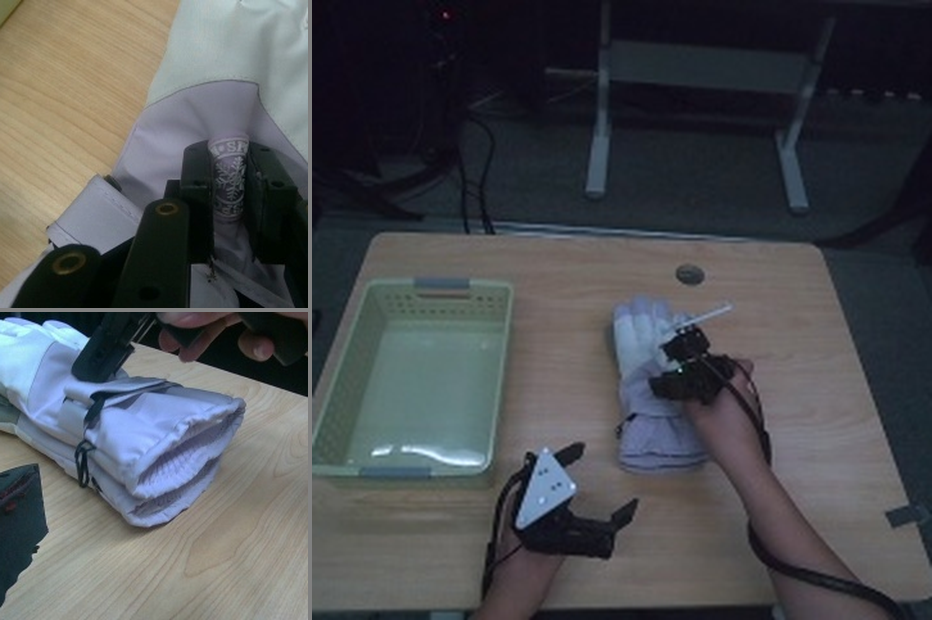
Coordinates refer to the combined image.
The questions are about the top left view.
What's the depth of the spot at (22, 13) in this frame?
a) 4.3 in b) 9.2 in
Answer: b
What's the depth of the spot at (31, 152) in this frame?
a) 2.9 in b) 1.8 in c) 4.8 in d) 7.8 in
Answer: d
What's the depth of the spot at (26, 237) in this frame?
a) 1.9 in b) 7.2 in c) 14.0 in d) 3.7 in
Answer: b
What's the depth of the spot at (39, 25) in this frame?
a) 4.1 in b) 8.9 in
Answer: b
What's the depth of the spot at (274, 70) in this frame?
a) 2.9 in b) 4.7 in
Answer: b
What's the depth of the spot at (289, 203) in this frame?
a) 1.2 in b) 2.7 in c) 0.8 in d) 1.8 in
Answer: b
